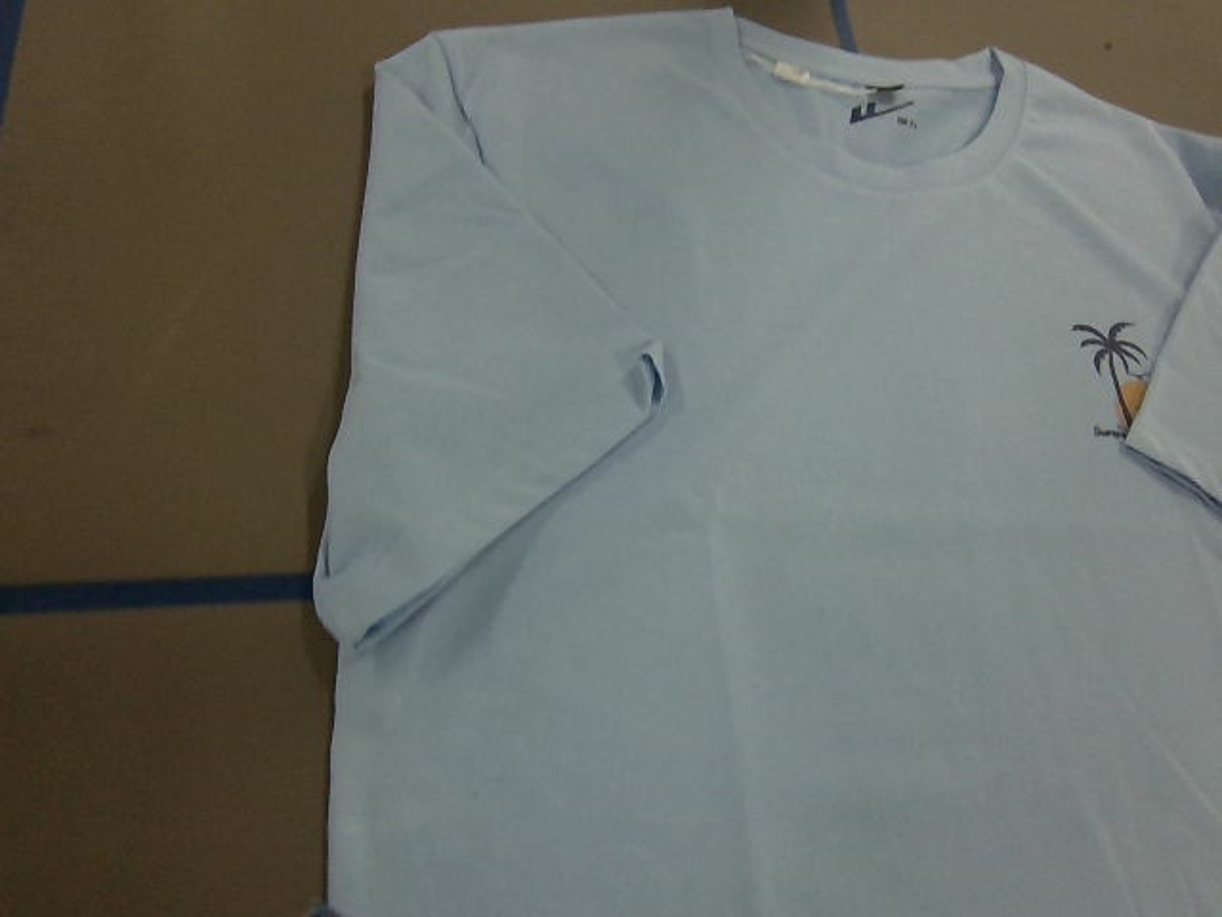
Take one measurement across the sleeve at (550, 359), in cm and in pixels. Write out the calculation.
True span ≈ 12.1 cm
Edges: (353, 336), (660, 373)
Span in pixels = √((660 − 353)² + (373 − 336)²) = 309 px
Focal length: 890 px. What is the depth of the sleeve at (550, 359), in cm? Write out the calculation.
Depth = focal length × true span ÷ span in pixels = 890 × 12.1 ÷ 309 = 34.9 cm
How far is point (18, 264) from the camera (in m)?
0.329
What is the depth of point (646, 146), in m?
0.416
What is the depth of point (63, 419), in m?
0.309
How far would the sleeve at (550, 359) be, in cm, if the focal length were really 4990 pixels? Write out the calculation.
Depth = focal length × true span ÷ span in pixels = 4990 × 12.1 ÷ 309 = 195.4 cm
